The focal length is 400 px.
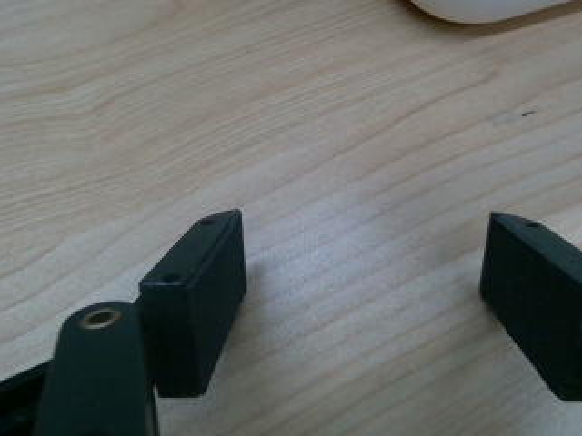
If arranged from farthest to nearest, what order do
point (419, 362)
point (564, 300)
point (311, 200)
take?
point (311, 200), point (419, 362), point (564, 300)

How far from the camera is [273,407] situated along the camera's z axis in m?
0.095

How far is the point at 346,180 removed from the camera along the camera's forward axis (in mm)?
123

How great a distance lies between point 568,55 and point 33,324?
0.656ft

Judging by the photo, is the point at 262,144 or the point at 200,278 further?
the point at 262,144

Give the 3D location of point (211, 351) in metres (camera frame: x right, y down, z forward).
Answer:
(-0.015, 0.025, 0.075)

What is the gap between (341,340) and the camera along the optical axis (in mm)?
101

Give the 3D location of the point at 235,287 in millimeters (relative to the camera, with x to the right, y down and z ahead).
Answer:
(-12, 15, 88)

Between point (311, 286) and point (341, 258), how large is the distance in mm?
11

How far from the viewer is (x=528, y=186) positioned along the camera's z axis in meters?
0.118

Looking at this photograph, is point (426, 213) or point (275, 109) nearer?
point (426, 213)

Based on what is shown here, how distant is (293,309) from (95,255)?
0.059 meters

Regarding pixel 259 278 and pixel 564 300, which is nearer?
pixel 564 300

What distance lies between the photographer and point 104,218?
0.402 ft

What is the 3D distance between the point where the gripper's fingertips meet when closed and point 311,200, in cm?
2.0

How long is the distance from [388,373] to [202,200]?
72mm

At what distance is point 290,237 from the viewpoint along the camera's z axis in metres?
0.116

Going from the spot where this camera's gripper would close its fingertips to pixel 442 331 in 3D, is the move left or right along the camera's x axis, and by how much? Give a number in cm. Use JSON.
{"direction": "right", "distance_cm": 2.0}

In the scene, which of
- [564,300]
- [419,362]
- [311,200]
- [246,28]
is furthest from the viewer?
[246,28]

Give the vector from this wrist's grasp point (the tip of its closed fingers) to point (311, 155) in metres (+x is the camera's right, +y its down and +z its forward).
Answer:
(-0.013, -0.028, 0.016)

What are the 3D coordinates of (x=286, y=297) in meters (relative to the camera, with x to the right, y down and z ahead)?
(-0.001, 0.021, 0.108)

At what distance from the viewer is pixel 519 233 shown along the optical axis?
0.076 metres

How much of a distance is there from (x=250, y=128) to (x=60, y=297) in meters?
0.075

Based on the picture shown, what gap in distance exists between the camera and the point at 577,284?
0.194ft

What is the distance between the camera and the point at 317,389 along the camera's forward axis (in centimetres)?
9.6

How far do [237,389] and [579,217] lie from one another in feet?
0.361

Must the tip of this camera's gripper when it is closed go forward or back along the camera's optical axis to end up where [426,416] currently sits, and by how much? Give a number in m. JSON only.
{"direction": "back", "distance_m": 0.021}
